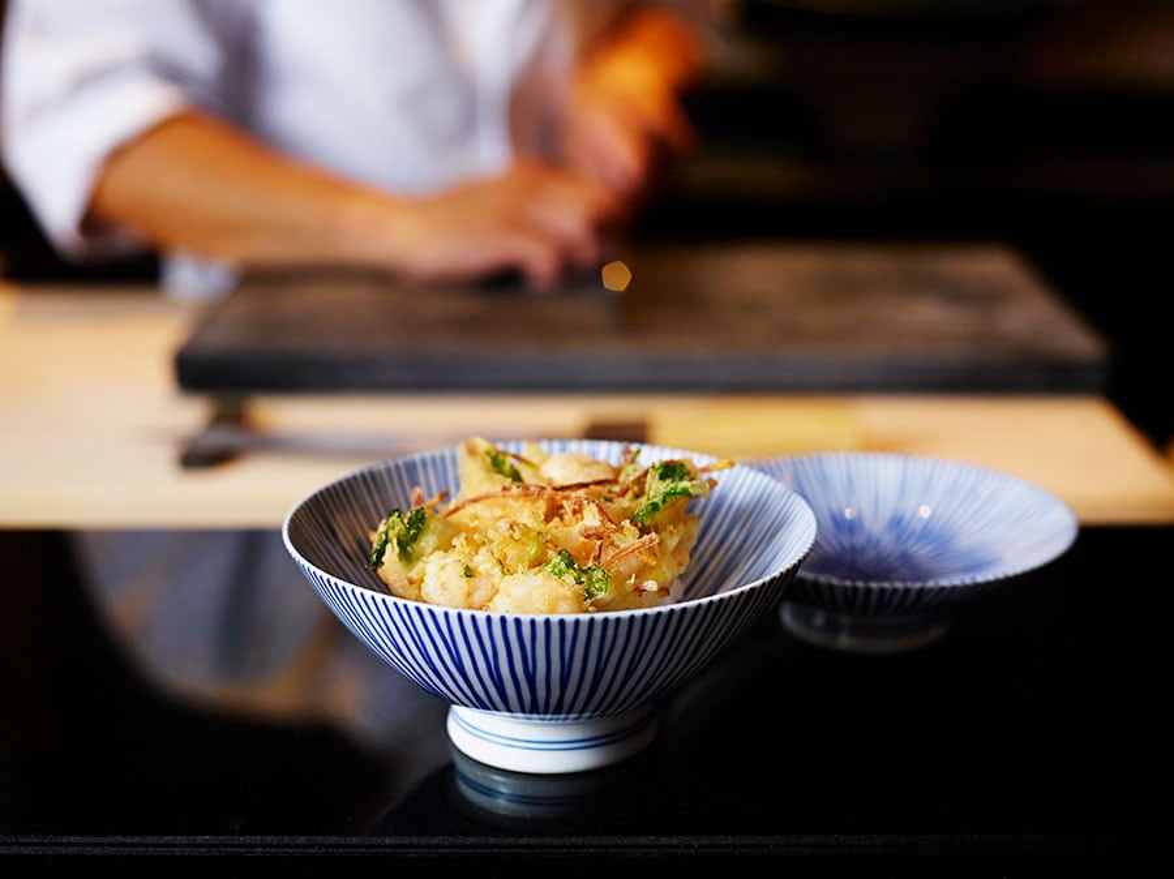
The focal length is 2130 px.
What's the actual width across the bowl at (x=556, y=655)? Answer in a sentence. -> From the image, the width of the bowl at (x=556, y=655) is estimated at 0.122 meters.
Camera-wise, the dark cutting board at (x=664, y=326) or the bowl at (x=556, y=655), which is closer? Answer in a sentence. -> Weighing the dark cutting board at (x=664, y=326) against the bowl at (x=556, y=655) for camera distance, the nearer is the bowl.
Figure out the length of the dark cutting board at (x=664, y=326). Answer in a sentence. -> The longest measurement of the dark cutting board at (x=664, y=326) is around 0.424 meters.
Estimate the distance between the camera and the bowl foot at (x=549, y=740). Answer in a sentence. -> The camera sees the bowl foot at (x=549, y=740) at a depth of 0.609 meters.
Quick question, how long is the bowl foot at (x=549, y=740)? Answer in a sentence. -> In the real world, the longest dimension of the bowl foot at (x=549, y=740) is about 0.058 meters.
